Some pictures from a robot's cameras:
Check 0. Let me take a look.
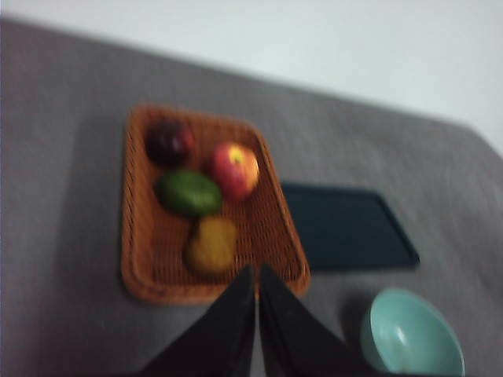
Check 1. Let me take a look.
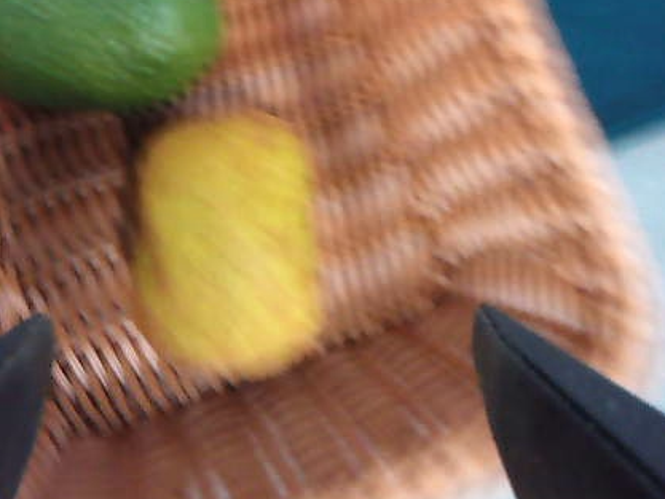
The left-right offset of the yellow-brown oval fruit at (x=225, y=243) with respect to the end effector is 11 mm to the left.
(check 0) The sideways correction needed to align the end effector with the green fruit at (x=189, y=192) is 81 mm to the left.
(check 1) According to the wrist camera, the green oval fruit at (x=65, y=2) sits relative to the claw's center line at 43 mm up.
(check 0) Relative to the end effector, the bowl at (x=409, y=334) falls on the right.
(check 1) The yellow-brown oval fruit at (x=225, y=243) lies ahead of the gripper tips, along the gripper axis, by 60 mm.
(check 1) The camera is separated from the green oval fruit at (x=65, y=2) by 185 mm.
